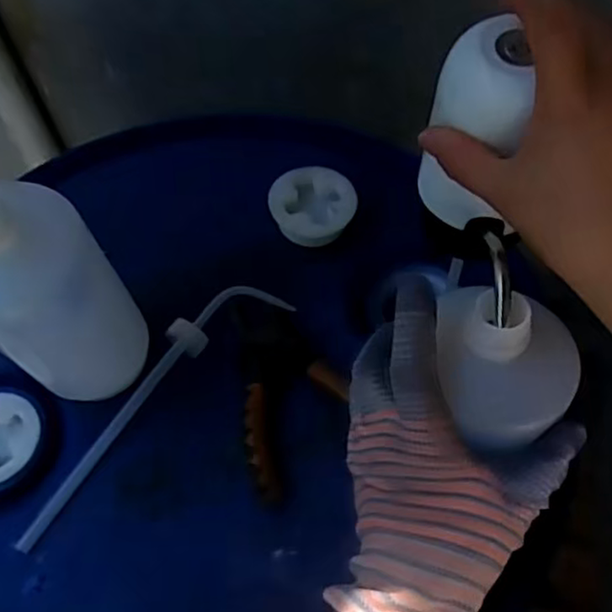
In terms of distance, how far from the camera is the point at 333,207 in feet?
1.859

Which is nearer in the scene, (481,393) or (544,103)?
(544,103)

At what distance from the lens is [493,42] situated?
31.3cm

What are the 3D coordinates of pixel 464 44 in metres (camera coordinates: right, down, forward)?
(0.076, -0.125, 0.320)

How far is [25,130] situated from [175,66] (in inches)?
13.82

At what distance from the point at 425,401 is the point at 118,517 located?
0.921ft

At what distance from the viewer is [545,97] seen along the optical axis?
28.5 cm

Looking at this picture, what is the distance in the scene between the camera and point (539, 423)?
0.320 m

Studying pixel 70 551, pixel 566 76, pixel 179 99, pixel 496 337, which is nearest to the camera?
pixel 566 76

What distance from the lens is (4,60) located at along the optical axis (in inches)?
47.11

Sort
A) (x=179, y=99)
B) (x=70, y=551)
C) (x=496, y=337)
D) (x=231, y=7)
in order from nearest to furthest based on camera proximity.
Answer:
(x=496, y=337) → (x=70, y=551) → (x=231, y=7) → (x=179, y=99)

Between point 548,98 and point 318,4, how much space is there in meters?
0.872

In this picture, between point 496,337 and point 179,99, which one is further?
point 179,99

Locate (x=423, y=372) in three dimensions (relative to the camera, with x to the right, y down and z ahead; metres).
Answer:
(0.053, 0.030, 0.301)

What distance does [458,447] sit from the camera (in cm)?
30.4

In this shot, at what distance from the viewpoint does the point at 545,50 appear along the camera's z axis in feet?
0.912

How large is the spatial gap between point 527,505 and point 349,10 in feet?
3.073

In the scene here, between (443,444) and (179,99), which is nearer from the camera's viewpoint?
(443,444)

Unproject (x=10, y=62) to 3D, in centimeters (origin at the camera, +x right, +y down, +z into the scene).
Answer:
(-51.5, -42.4, 121.0)

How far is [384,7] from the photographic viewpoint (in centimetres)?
103.8

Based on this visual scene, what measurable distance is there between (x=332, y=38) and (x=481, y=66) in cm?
83.1

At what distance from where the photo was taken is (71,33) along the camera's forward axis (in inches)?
46.10

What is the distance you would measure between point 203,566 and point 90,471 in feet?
0.353
